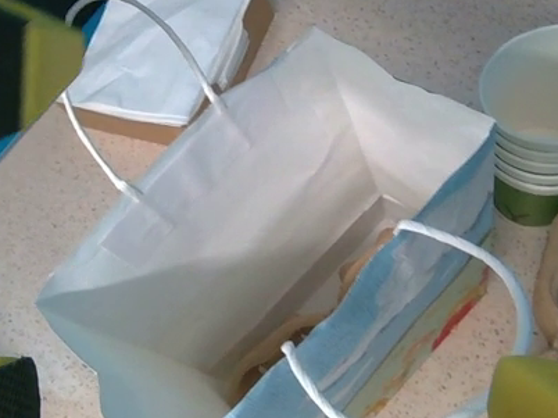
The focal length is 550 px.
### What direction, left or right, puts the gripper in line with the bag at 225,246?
left

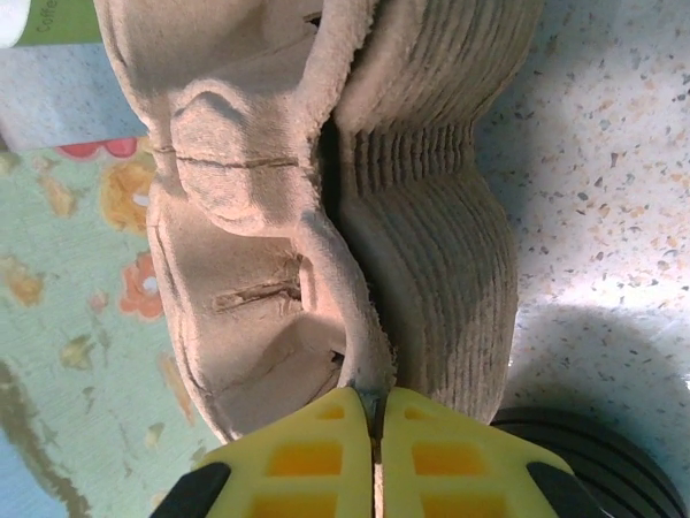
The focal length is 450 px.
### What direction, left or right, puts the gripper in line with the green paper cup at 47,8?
left

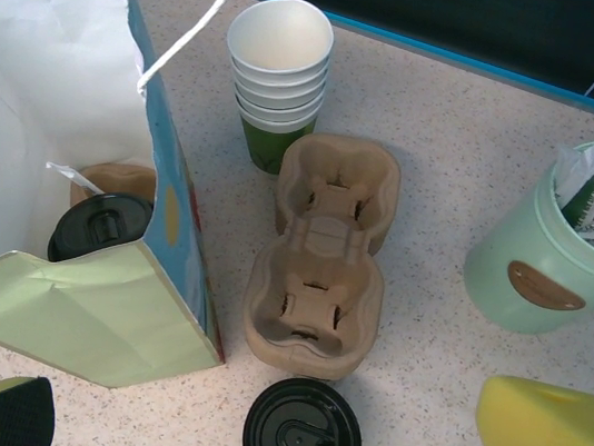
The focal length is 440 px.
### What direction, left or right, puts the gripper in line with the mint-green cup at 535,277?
right

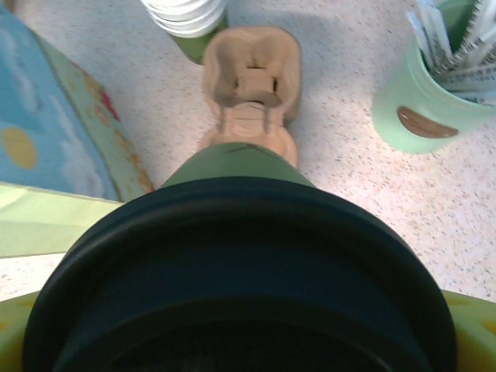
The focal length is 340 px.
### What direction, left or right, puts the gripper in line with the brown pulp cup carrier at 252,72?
right

